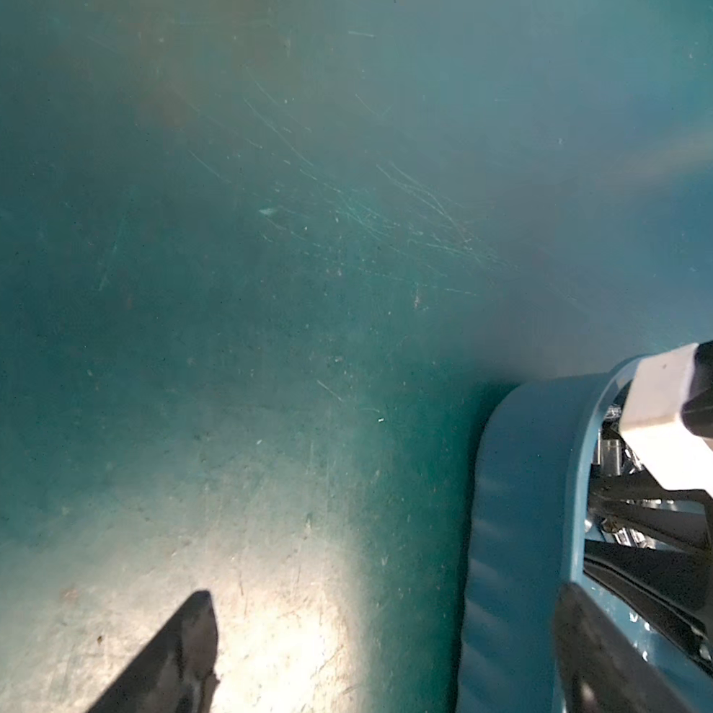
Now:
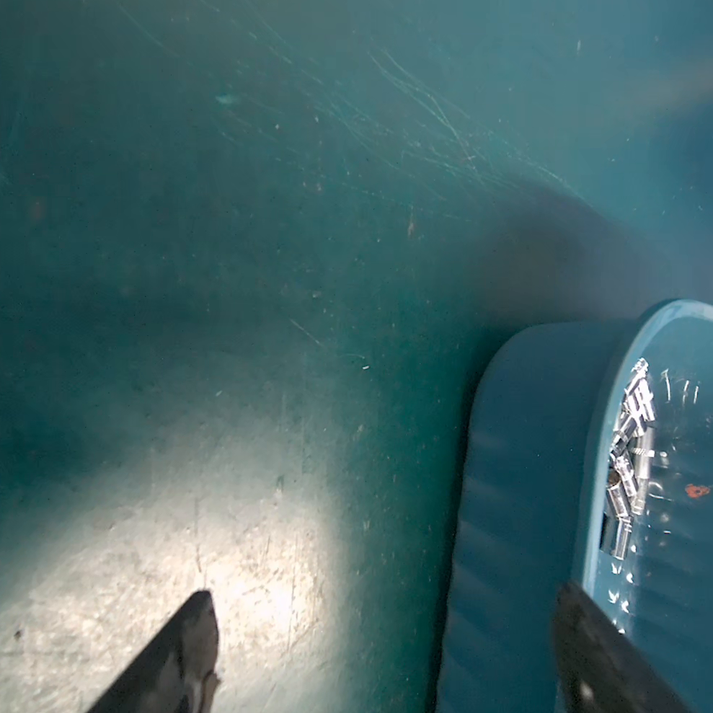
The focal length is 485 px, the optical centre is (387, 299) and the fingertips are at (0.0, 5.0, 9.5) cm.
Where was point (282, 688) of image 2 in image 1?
[312, 709]
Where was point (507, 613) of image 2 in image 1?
[512, 642]
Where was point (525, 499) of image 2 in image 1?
[522, 532]
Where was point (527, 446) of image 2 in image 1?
[522, 486]
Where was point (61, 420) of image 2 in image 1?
[139, 463]
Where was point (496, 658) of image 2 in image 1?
[505, 686]
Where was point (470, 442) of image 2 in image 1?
[476, 486]
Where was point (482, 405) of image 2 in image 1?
[485, 453]
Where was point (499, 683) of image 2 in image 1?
[508, 709]
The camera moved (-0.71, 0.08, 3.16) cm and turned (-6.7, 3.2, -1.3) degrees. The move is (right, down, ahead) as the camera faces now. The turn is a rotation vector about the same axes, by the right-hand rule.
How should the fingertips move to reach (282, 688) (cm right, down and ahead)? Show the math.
Same point in image 1: (312, 709)
Lens distortion: small
With the camera's turn undone = (312, 709) rotated by (6.7, -3.2, 1.3) degrees = (284, 622)
Disparity in y = 622 - 688 = -66 px
Pixels from centre = 622 - 299 = 323 px
Depth = (focal length * move down - pixels from centre * move ahead) / disparity = (485 * 0.08 - 323 * 3.16) / (-66) = (38.8 - 1020.68) / (-66) = -981.88 / (-66) = 14.9 cm
Right of the camera ≈ -3.2 cm
Down from the camera ≈ 11.2 cm
From the fingertips = (right, down, depth) - fingertips = (-3.2, 11.2, 14.9) - (0.0, 5.0, 9.5) = (-3.2, 6.2, 5.4) cm
Is that point where the fingertips would close? no
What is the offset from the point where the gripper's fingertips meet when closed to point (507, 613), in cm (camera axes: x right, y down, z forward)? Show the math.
Same point in image 1: (512, 642)
Lens distortion: small
With the camera's turn undone = (512, 642) rotated by (6.7, -3.2, 1.3) degrees = (469, 562)
Disparity in y = 562 - 613 = -51 px
Pixels from centre = 562 - 299 = 263 px
Depth = (focal length * move down - pixels from centre * move ahead) / disparity = (485 * 0.08 - 263 * 3.16) / (-51) = (38.8 - 831.08) / (-51) = -792.28 / (-51) = 15.5 cm
Right of the camera ≈ 3.8 cm
Down from the camera ≈ 9.4 cm
From the fingertips = (right, down, depth) - fingertips = (3.8, 9.4, 15.5) - (0.0, 5.0, 9.5) = (3.8, 4.4, 6.0) cm
Is that point where the fingertips would close? no
